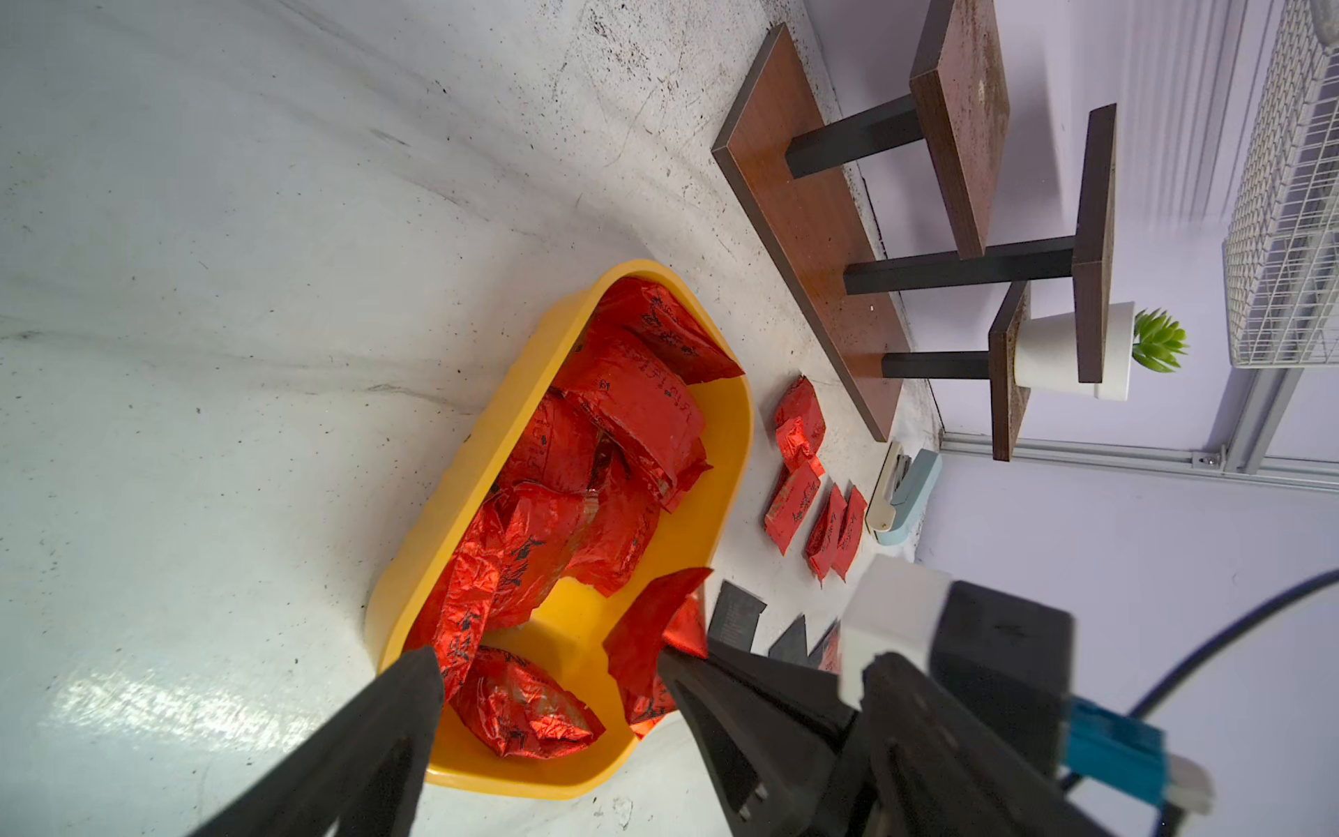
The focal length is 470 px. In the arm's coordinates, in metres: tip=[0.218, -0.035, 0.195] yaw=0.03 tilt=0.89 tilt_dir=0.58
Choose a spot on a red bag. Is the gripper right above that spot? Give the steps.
Red bag: at (513, 707)
Going straight down, the gripper lands at: (425, 543)
Offset right in the image ~ 0.044 m
Offset up in the image ~ -0.089 m
Image right, in the arm's axes = (cos(yaw), sin(yaw)) = (cos(0.03), sin(0.03)) = (1.000, 0.030)
Image up, in the arm's axes = (-sin(yaw), cos(yaw)) = (-0.030, 1.000)
Move = offset right * image right + offset up * image up = 0.044 * (1.000, 0.030) + (-0.089) * (-0.030, 1.000) = (0.047, -0.088) m
New position = tip + move = (0.218, -0.035) + (0.047, -0.088) = (0.265, -0.123) m
Length of the move = sqrt(0.047**2 + (-0.088)**2) = 0.100 m
Lined up (within 0.02 m)? 0.100 >= 0.02, so no
